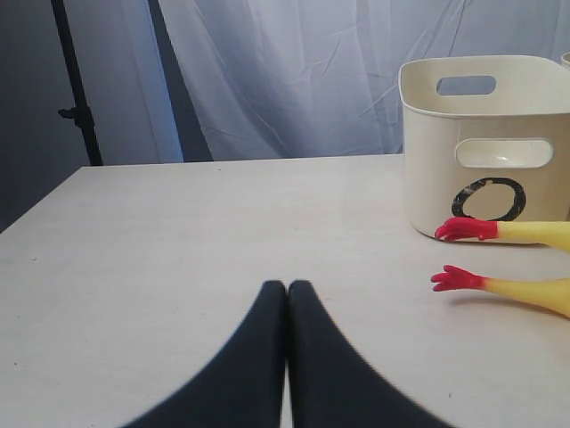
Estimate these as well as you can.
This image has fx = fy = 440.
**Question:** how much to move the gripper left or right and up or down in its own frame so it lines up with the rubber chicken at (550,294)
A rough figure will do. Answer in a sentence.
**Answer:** It's 209 millimetres to the right and 125 millimetres down in the gripper's frame.

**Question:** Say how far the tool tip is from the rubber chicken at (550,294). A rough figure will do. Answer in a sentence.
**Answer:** The rubber chicken at (550,294) sits 314 millimetres from the gripper's fingertips.

